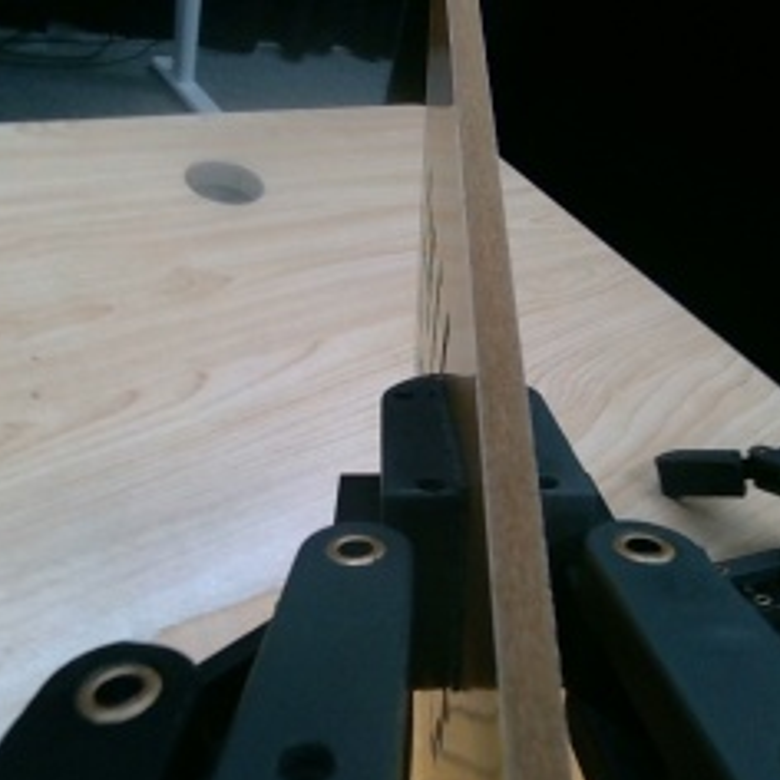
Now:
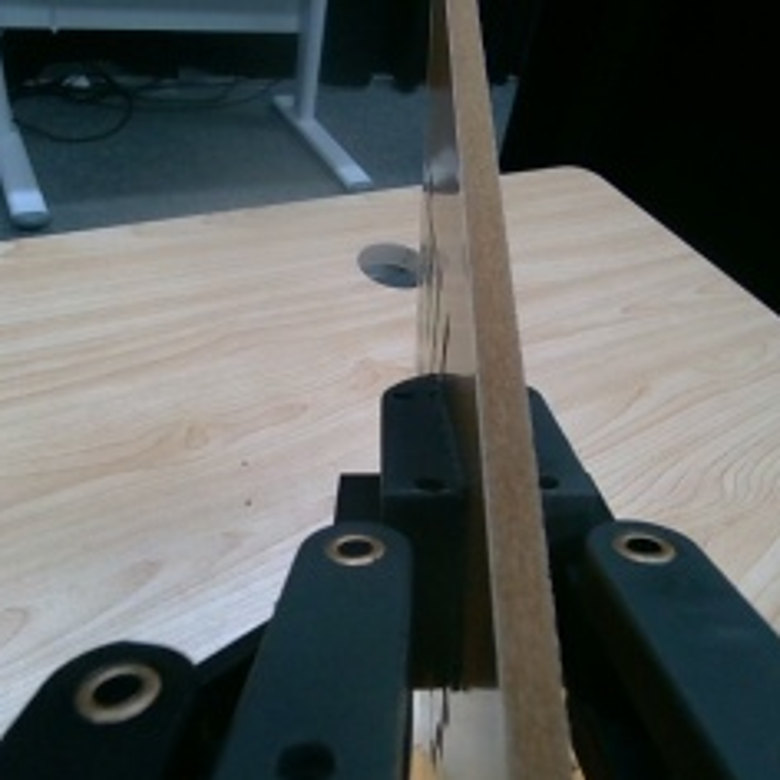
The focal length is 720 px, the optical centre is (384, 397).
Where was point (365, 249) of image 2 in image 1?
[193, 165]
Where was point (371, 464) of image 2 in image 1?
[176, 362]
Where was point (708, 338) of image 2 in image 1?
[538, 262]
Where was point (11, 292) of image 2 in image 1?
out of view
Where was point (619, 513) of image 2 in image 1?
hidden
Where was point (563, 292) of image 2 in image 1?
[397, 215]
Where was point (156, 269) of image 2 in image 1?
out of view
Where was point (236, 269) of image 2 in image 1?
[48, 176]
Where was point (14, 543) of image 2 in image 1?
out of view
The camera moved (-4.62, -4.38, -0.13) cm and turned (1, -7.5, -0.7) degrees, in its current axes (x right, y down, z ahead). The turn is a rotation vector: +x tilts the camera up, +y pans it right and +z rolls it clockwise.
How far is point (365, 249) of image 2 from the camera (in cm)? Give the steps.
In image 1: (193, 165)
Lens distortion: small
Corrected for the turn = (193, 165) rotated by (-1, 7.5, 0.7) degrees = (294, 183)
Disparity in x = 294 - 365 = -71 px
Pixels from centre = 294 - 384 = -90 px
Depth = (focal length * move right - pixels from centre * move ahead) / disparity = (720 * (-4.62) - (-90) * (-0.13)) / (-71) = (-3326.4 - 11.7) / (-71) = -3338.1 / (-71) = 47.0 cm
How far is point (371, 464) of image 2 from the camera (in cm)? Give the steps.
In image 1: (176, 362)
Lens distortion: small
Corrected for the turn = (176, 362) rotated by (-1, 7.5, 0.7) degrees = (275, 374)
Disparity in x = 275 - 371 = -96 px
Pixels from centre = 275 - 384 = -109 px
Depth = (focal length * move right - pixels from centre * move ahead) / disparity = (720 * (-4.62) - (-109) * (-0.13)) / (-96) = (-3326.4 - 14.17) / (-96) = -3340.57 / (-96) = 34.8 cm
